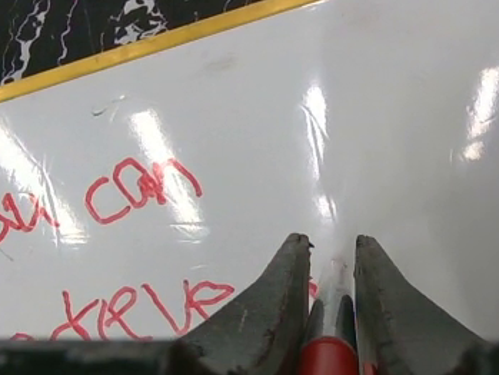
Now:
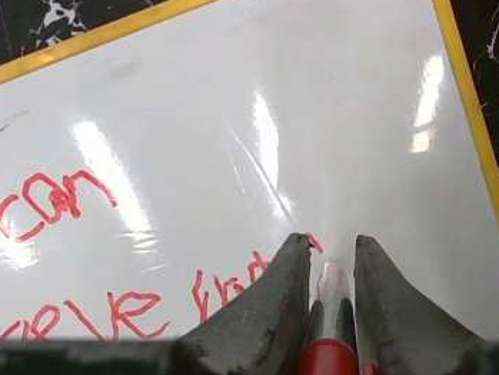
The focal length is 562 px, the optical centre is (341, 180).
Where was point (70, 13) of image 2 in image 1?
[150, 2]
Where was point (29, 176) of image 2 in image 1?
[120, 161]
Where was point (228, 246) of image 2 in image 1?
hidden
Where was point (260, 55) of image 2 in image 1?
[358, 57]
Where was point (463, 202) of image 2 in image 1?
out of view
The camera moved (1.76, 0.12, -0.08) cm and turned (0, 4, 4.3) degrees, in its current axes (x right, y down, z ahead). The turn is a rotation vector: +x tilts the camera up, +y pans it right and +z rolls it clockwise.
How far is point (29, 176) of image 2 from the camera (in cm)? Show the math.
Match in image 1: (120, 161)
Lens distortion: small
Without the rotation = (120, 161) rotated by (0, -4, -4.3) degrees = (73, 179)
Shift in x = 73 - 29 = 44 px
Pixels from centre = 73 - 341 = -268 px
Depth = (focal length · move right - pixels from centre · move ahead) / shift = (562 · 1.76 - (-268) · (-0.08)) / 44 = (989.12 - 21.44) / 44 = 967.68 / 44 = 22.0 cm
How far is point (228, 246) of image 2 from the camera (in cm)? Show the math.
Match in image 1: hidden, so can't triangulate
Depth ≈ 22.0 cm
